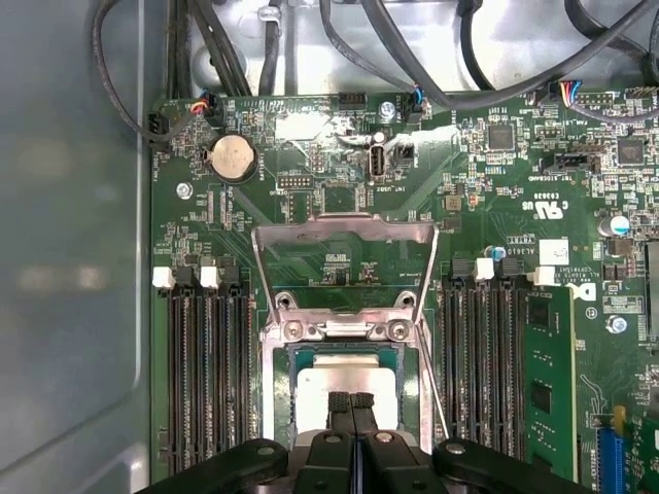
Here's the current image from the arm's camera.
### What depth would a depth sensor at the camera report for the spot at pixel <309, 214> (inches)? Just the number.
7.4

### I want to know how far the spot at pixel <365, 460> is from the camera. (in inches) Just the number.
4.4

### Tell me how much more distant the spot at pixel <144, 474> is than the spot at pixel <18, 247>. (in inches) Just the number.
2.8

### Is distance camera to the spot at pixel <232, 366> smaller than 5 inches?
No.

